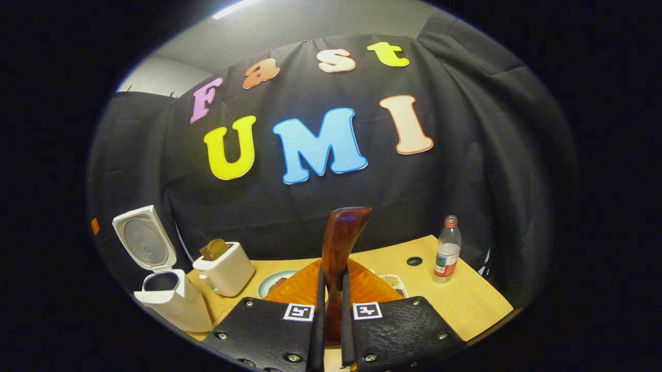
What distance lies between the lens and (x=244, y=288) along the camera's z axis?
43.0 centimetres

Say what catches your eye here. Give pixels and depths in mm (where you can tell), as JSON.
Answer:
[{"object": "dark wooden spoon", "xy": [338, 243], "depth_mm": 100}, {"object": "white toaster", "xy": [223, 268], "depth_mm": 376}, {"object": "water bottle", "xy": [447, 251]}, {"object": "plate", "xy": [271, 282], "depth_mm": 454}, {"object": "cooker", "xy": [171, 300]}, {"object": "wooden table", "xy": [465, 305]}]

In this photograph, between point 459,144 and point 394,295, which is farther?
point 459,144

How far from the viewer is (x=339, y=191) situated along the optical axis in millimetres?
664

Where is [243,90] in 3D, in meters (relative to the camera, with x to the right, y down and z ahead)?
(-0.457, -0.585, 0.623)

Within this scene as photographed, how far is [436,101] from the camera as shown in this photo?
0.546m

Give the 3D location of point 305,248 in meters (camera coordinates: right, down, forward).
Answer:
(-0.119, 0.319, 0.726)

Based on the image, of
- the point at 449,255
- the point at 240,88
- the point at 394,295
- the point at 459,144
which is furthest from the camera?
the point at 240,88

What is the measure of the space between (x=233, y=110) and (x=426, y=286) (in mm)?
1108

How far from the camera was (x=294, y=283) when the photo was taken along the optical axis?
0.096 meters

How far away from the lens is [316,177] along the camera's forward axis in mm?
664

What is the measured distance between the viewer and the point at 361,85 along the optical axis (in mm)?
589

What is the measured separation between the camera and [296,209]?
2.282 feet

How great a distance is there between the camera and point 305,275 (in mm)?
108

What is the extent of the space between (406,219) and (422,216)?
7.9cm

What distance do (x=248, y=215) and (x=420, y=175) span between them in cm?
80.2

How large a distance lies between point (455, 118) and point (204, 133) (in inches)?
49.14

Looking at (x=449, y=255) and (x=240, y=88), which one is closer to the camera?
(x=449, y=255)
